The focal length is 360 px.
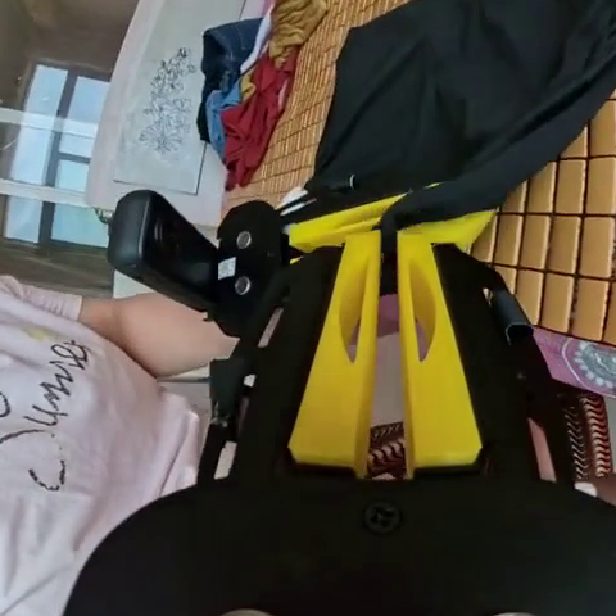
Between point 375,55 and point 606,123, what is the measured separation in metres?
0.280

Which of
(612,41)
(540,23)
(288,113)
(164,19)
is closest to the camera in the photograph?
(612,41)

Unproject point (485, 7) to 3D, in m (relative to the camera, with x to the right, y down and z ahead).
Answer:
(0.130, -0.230, 0.188)

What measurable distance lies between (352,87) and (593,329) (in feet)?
1.172

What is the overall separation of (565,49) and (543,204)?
9.9 centimetres

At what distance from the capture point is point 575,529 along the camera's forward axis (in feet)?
0.132

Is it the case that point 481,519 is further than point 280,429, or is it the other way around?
point 280,429

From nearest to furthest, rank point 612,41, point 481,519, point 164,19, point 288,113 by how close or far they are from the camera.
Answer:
point 481,519 < point 612,41 < point 288,113 < point 164,19

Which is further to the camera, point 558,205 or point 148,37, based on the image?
point 148,37

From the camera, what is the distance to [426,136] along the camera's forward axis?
0.863 feet

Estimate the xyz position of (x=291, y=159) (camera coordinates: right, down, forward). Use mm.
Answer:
(-34, -248, 579)

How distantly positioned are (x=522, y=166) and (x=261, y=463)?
7.26 inches

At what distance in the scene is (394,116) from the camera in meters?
0.305

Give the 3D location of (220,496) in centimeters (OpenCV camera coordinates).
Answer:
(-1.5, 3.1, 5.7)

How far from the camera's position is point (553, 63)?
0.485 ft

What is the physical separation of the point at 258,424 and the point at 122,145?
1.243m

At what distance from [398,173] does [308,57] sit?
0.447 m

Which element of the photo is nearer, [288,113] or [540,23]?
[540,23]

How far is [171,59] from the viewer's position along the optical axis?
977 mm

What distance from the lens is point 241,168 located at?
837 millimetres

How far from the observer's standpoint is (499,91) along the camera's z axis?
19.1cm

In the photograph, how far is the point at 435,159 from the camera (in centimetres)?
25.3

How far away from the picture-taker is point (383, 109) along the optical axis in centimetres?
32.1
